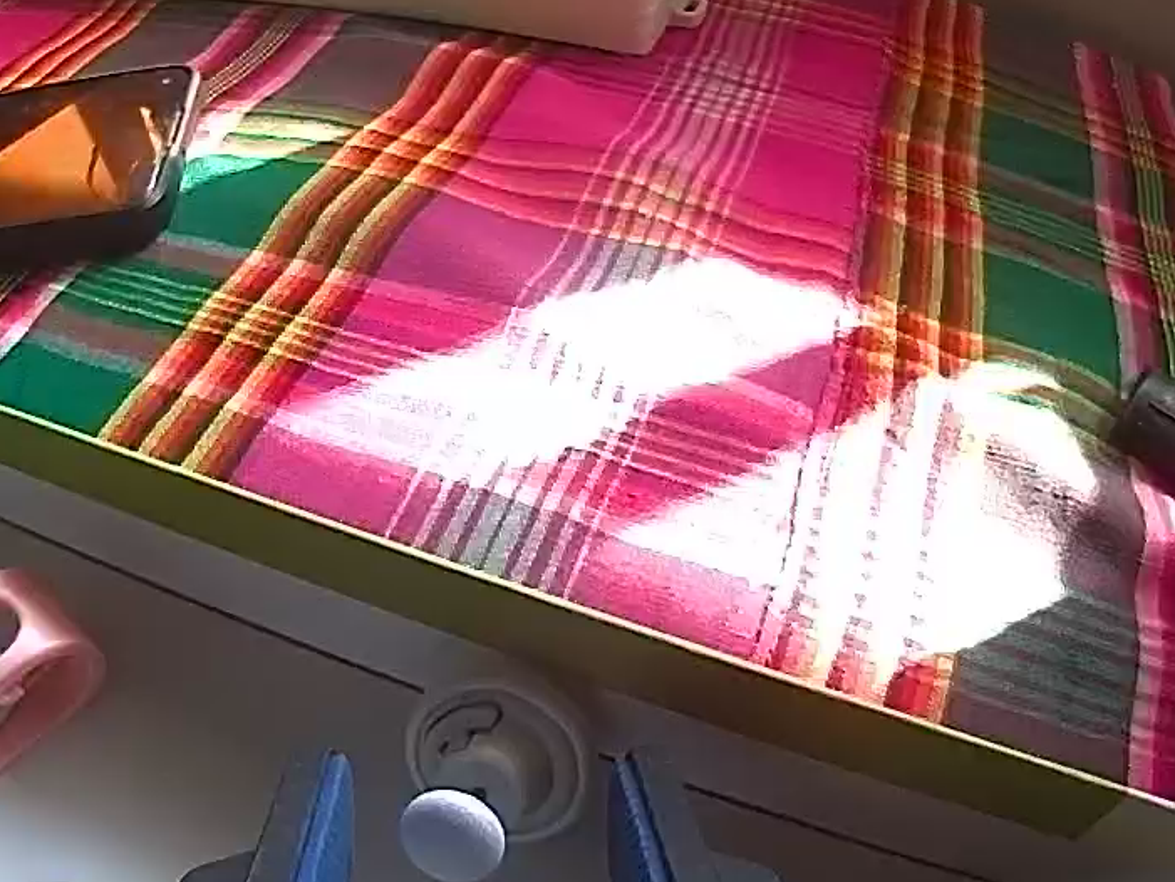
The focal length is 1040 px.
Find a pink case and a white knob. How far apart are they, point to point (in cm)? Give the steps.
Pink case: at (44, 668), depth ≈ 14.3 cm
White knob: at (455, 834), depth ≈ 11.7 cm
Gap in the image plane ≈ 6.3 cm
Depth gap = 14.3 − 11.7 = 2.6 cm
Total distance = √(gap in the image plane² + depth gap²) = √(6.3² + 2.6²) = 6.8 cm
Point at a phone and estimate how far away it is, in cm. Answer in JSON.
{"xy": [62, 168], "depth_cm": 23.0}
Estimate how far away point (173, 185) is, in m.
0.226
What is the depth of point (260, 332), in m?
0.206
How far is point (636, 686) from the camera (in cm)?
12.9
